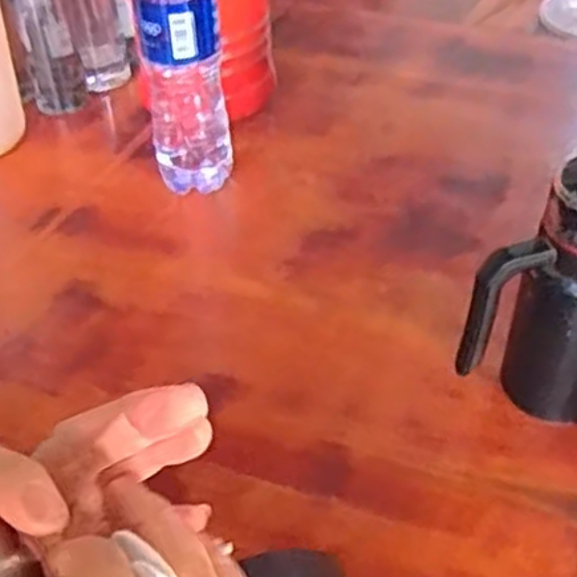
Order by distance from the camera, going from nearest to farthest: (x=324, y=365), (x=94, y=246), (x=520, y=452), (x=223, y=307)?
(x=520, y=452) < (x=324, y=365) < (x=223, y=307) < (x=94, y=246)

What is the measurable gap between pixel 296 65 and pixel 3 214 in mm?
351

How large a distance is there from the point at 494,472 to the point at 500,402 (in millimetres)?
61

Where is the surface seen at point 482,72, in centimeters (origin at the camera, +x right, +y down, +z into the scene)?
(19.6, -21.6, 90.2)

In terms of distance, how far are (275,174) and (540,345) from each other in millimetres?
335

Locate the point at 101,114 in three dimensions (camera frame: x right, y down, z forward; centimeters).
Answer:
(-18.9, -17.2, 86.8)

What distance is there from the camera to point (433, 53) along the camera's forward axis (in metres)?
0.935

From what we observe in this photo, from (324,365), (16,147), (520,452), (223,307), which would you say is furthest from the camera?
(16,147)

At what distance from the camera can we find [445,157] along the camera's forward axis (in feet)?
2.563

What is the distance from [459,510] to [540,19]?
70.1 cm

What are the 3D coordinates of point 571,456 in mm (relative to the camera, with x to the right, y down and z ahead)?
(173, 104, 515)

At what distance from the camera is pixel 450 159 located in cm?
78.0

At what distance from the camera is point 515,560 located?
46.1 centimetres

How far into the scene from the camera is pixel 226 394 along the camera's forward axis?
56.7cm

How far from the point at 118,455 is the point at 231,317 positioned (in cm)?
36.5

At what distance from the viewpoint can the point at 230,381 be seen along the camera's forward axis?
0.577m

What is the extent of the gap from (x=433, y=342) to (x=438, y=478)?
0.401 feet

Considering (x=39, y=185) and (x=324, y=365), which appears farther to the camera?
(x=39, y=185)

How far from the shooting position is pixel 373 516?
48.8 centimetres

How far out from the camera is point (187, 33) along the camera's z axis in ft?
2.155

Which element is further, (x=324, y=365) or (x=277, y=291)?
(x=277, y=291)

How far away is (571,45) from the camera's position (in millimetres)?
947

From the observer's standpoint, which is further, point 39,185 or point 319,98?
point 319,98
